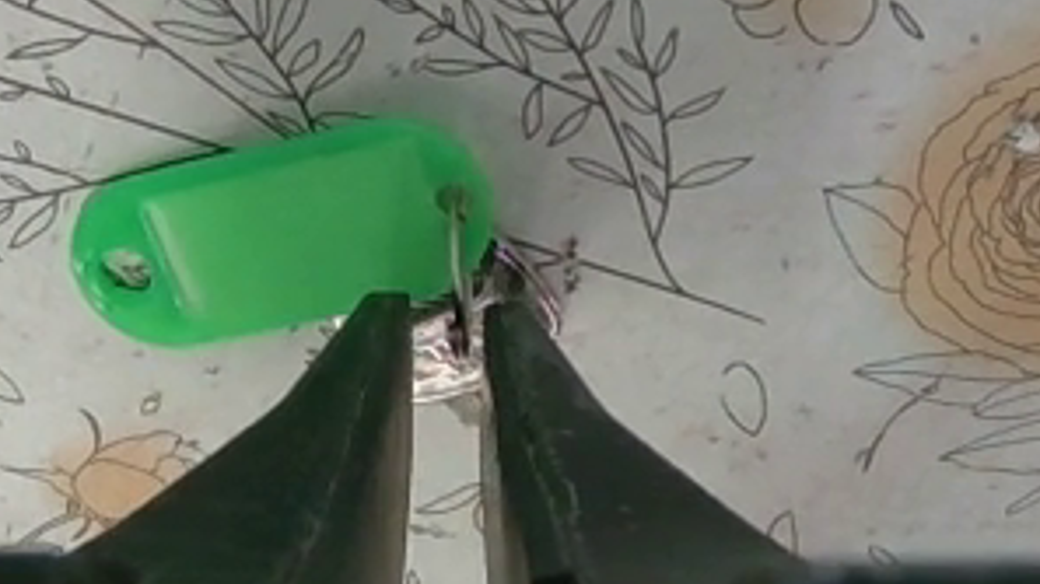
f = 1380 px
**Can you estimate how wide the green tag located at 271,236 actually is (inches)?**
0.8 inches.

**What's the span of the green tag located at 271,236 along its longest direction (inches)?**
1.9 inches.

